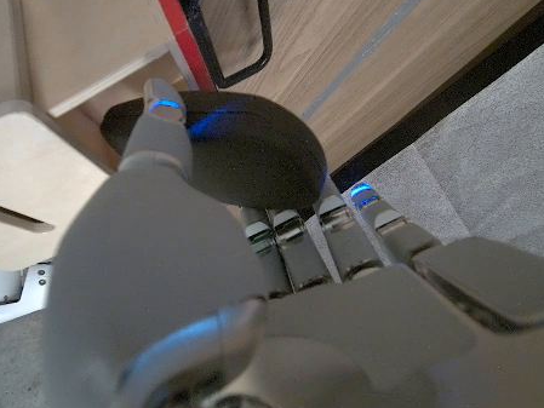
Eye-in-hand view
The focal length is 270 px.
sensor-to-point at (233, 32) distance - 0.252 m
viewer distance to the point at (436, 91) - 0.514 m
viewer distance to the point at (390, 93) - 0.460 m
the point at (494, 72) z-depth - 0.460 m
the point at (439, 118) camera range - 0.506 m
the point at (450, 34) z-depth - 0.393 m
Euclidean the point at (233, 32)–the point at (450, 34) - 0.312 m
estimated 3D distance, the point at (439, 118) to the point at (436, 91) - 0.046 m
